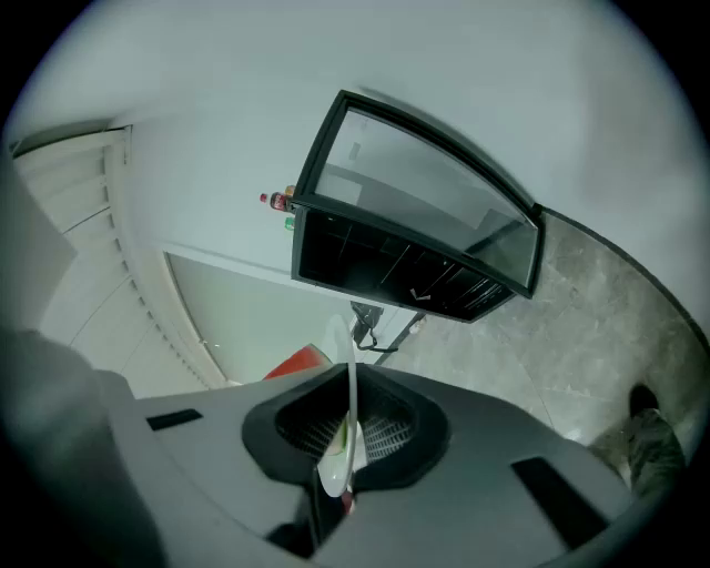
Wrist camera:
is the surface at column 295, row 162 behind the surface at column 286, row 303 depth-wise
no

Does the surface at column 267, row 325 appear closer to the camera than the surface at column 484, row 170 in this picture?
no

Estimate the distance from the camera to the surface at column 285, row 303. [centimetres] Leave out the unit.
144.1

